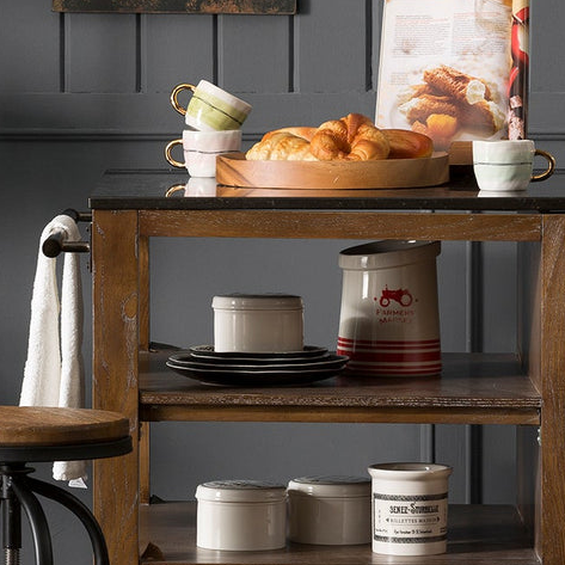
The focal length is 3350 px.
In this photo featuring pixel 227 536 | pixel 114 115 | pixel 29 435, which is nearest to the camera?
pixel 29 435

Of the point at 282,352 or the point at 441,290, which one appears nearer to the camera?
the point at 282,352

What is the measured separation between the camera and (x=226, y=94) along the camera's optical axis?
5.48m

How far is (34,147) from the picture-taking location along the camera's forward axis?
642 cm

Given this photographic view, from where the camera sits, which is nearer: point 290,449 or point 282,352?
point 282,352

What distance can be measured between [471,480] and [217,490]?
4.75 ft

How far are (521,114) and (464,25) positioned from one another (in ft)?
1.03

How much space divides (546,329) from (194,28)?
5.60ft

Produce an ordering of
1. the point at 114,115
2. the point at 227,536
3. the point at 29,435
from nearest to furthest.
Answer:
the point at 29,435
the point at 227,536
the point at 114,115

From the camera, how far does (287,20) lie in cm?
641

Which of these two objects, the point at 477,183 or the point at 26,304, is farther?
the point at 26,304

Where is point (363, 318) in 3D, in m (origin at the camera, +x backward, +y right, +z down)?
(-5.32, 0.13, 0.06)

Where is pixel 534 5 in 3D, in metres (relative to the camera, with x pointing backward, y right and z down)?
(-6.38, 0.48, -0.53)

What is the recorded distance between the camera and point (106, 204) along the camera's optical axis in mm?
4835

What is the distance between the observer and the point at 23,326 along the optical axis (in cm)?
647

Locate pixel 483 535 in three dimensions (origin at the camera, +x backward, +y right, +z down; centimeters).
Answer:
(-538, 32, 41)

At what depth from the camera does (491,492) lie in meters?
6.45

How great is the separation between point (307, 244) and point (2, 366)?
64 centimetres

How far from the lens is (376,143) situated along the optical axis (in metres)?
5.19

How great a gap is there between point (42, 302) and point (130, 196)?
0.43m

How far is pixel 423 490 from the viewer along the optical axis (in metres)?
5.03

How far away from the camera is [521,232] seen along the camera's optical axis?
4.87 metres

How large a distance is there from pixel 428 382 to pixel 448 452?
1.31m
